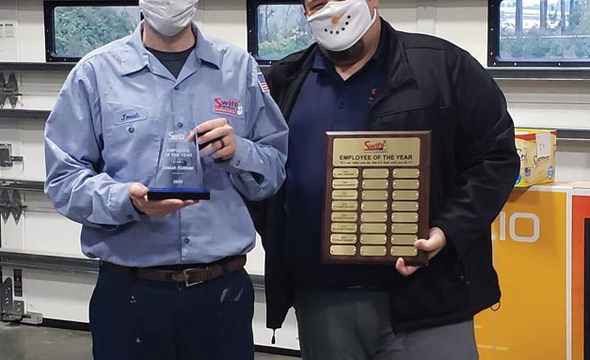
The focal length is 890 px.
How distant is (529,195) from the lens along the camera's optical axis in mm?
3338

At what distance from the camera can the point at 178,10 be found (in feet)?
7.70

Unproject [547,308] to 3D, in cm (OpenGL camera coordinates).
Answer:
(93, -48, -332)

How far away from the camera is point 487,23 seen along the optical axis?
458cm

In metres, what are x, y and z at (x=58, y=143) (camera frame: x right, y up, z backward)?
(-0.61, 0.09, -2.30)

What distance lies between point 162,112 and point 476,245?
35.0 inches

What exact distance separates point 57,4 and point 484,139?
395 centimetres

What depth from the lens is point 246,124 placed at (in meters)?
2.42

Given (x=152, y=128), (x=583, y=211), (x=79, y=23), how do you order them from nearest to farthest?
(x=152, y=128)
(x=583, y=211)
(x=79, y=23)

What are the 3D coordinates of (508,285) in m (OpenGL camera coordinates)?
(0.81, -0.40, -3.39)

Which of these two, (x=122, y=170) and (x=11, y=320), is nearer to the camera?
(x=122, y=170)

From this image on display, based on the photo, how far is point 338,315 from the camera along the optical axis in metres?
2.31

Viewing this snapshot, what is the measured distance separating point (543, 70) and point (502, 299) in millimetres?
1499

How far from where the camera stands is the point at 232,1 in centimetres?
511

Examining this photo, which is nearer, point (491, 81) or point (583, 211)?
point (491, 81)

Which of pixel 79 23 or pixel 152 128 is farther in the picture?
pixel 79 23

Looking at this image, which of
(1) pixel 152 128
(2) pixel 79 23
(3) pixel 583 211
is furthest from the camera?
(2) pixel 79 23

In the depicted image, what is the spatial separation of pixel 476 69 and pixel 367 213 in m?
0.49

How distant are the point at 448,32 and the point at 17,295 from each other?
326cm

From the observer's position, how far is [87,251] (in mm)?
2343

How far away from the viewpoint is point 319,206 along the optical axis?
2362mm

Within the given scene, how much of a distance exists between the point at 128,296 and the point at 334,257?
54 cm

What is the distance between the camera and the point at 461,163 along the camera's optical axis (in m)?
2.36
